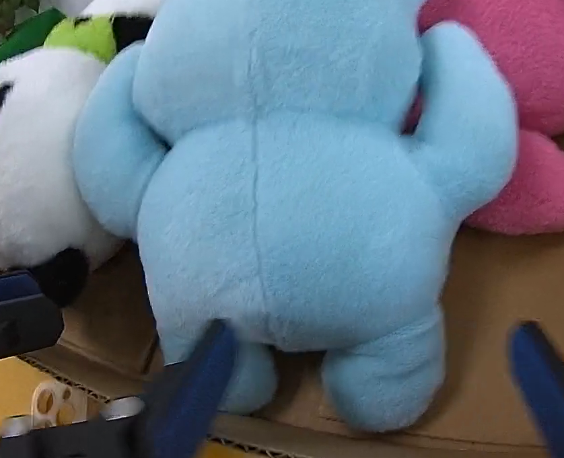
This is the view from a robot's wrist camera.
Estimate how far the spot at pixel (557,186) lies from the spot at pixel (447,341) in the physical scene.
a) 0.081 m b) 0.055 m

a

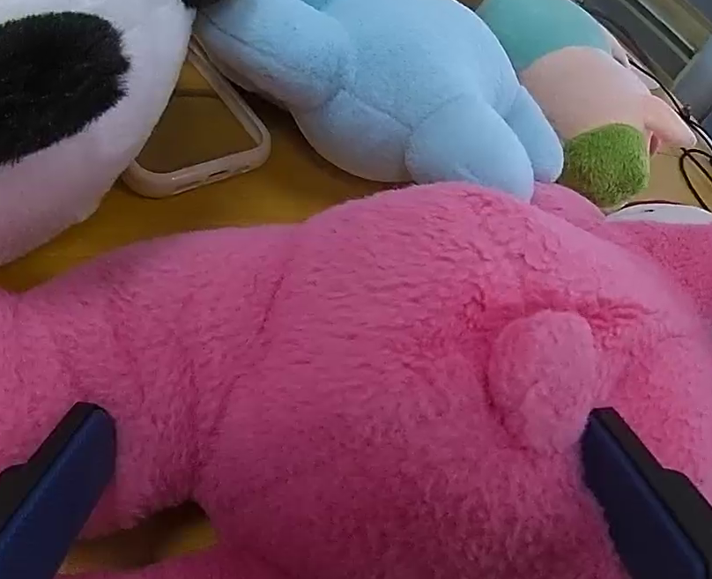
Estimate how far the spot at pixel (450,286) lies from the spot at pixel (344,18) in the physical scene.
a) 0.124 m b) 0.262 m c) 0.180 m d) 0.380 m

a

